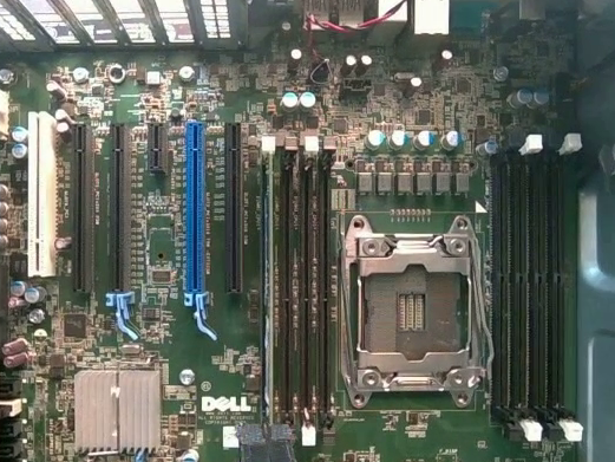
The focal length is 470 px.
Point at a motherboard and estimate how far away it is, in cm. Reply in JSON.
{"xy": [306, 232], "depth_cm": 25.1}
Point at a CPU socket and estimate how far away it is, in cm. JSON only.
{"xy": [411, 311], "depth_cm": 25.0}
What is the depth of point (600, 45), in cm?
23.4
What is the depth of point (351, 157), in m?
0.253
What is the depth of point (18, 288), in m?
0.247
